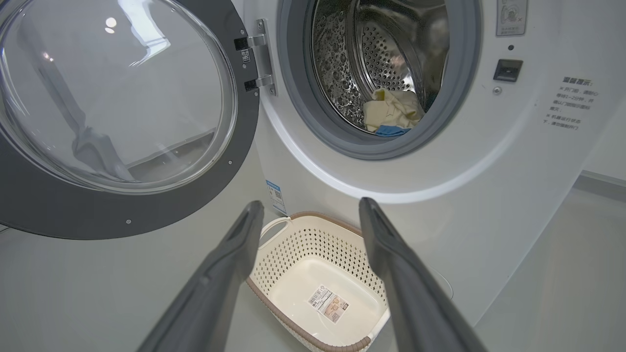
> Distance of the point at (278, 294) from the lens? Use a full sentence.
The point at (278, 294) appears at a camera distance of 55.0 cm.
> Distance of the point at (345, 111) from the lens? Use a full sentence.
The point at (345, 111) appears at a camera distance of 54.3 cm.
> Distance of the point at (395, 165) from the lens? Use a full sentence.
The point at (395, 165) appears at a camera distance of 40.0 cm.
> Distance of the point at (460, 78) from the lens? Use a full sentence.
The point at (460, 78) appears at a camera distance of 27.2 cm.
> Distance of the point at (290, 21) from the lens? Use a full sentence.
The point at (290, 21) appears at a camera distance of 40.6 cm.
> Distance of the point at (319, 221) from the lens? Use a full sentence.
The point at (319, 221) appears at a camera distance of 56.9 cm.
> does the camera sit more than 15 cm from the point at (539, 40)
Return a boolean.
True
